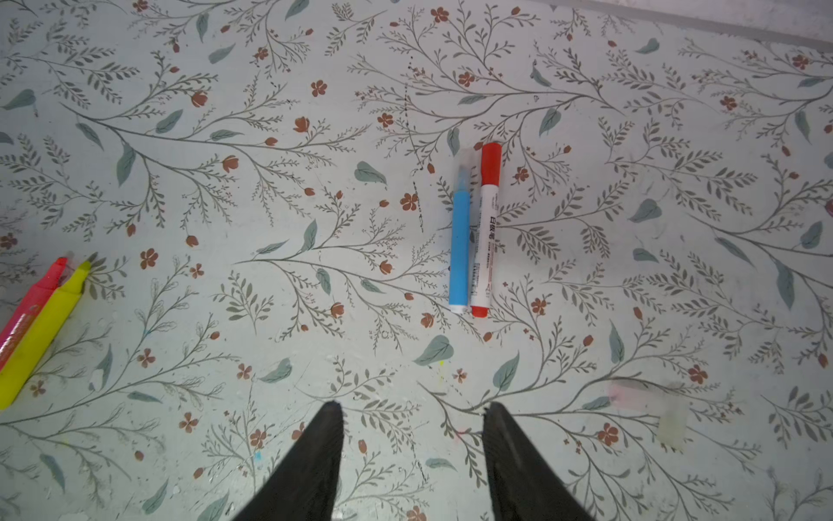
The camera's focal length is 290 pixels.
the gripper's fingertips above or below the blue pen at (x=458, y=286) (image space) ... below
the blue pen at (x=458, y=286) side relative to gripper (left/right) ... right
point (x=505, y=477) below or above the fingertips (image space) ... below
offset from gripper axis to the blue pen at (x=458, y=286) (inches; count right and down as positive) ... (1.5, 1.7)
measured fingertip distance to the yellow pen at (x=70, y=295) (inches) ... 12.6
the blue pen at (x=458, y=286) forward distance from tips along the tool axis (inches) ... 5.6
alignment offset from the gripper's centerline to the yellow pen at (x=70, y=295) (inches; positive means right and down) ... (-11.2, 2.0)
